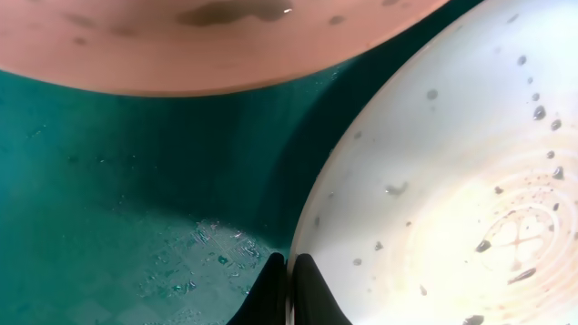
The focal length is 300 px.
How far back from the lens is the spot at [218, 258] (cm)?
10.4 centimeters.

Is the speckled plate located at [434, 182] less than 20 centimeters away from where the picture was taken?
Yes.

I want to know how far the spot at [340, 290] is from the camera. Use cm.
11.1 centimeters.

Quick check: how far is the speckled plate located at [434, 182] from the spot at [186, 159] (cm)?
8.0 centimeters.

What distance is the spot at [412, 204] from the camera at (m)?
0.100 meters.

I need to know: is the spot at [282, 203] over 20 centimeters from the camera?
No.

